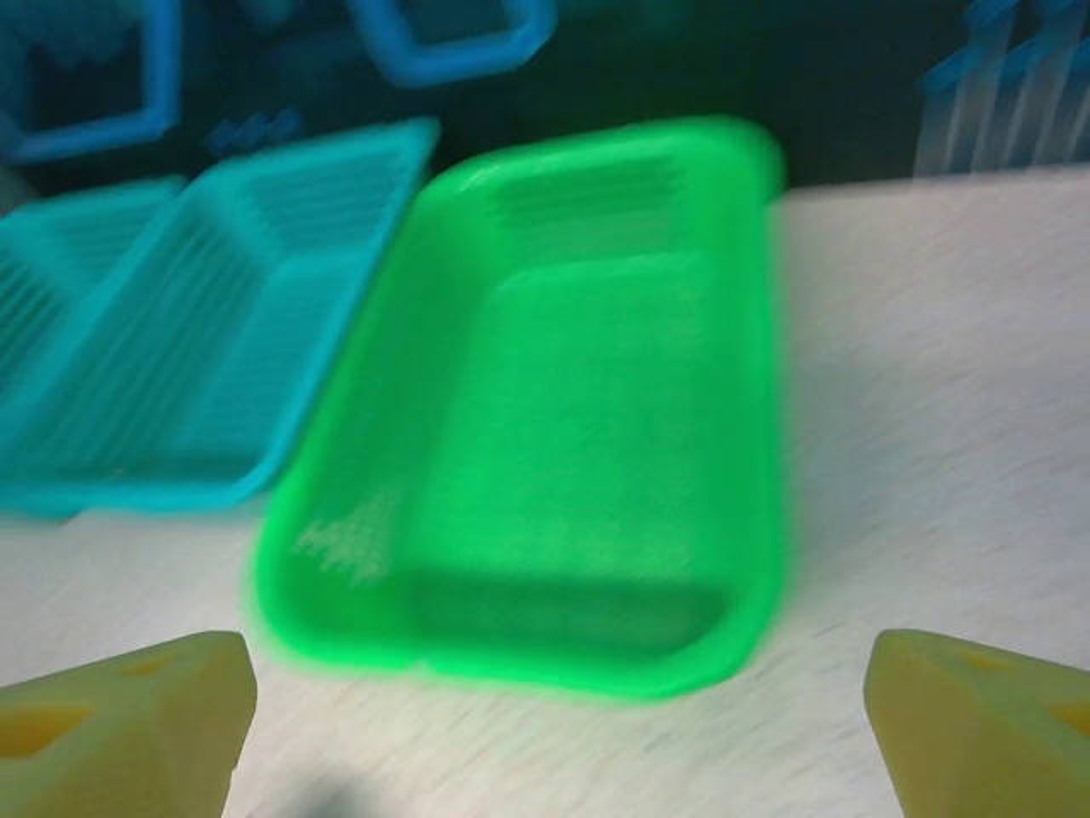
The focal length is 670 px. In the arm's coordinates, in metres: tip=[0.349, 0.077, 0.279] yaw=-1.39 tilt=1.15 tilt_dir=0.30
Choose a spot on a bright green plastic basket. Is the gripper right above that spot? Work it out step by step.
Bright green plastic basket: at (532, 493)
Where the gripper would land: below the image
Error right in the image ≈ -0.086 m
Error up in the image ≈ 0.199 m
Image right, in the arm's axes = (cos(yaw), sin(yaw)) = (cos(-1.39), sin(-1.39)) = (0.180, -0.984)
Image up, in the arm's axes = (-sin(yaw), cos(yaw)) = (0.984, 0.180)
Move = error right × image right + error up × image up = -0.086 × (0.180, -0.984) + 0.199 × (0.984, 0.180) = (0.180, 0.120) m
Target = tip + move = (0.349, 0.077) + (0.180, 0.120) = (0.529, 0.197) m
Distance to move = √(0.180² + 0.120²) = 0.216 m
Lined up (within 0.02 m)? 0.216 ≥ 0.02, so no
